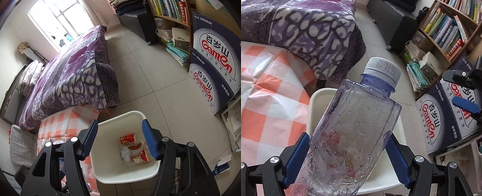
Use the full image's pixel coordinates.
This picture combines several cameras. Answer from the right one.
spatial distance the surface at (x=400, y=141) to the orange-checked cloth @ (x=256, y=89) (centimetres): 35.4
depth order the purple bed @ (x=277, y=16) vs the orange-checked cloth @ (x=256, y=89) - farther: purple bed
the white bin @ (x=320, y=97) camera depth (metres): 0.274
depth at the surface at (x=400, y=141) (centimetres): 29.0
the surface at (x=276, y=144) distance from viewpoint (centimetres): 17.3
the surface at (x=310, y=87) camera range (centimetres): 51.2
